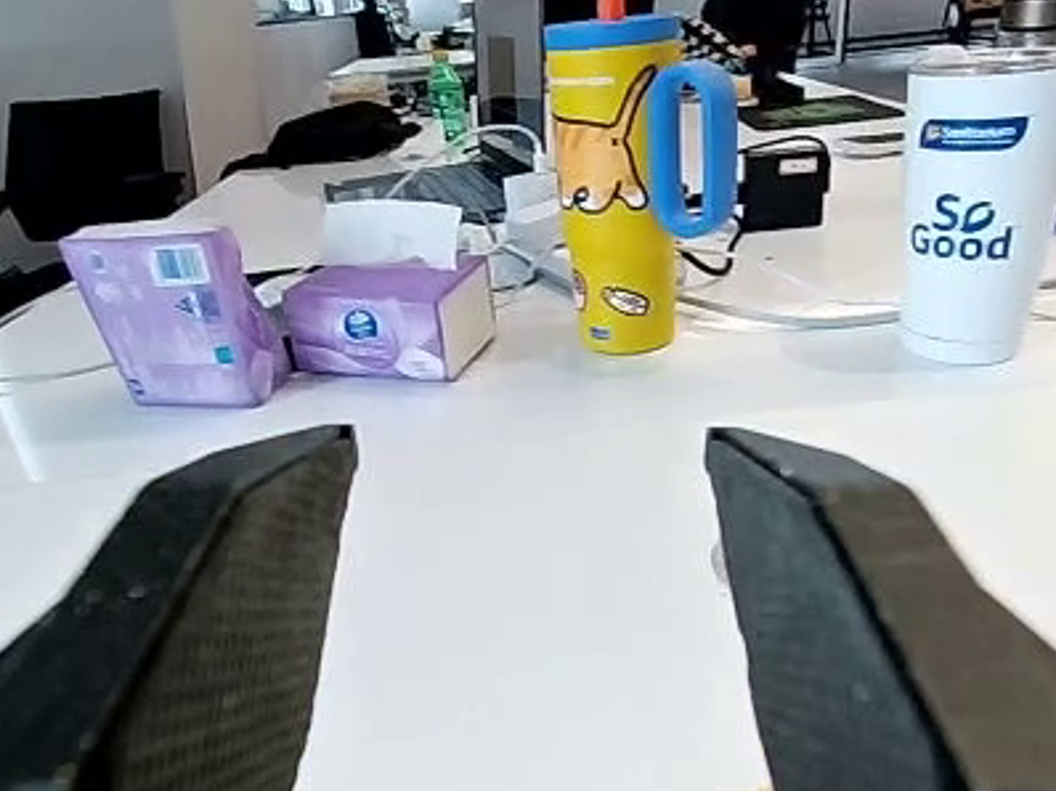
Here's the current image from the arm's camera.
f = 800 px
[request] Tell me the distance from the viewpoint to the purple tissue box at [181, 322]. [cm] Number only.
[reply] 50.9
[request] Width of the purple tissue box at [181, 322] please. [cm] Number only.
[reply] 10.2
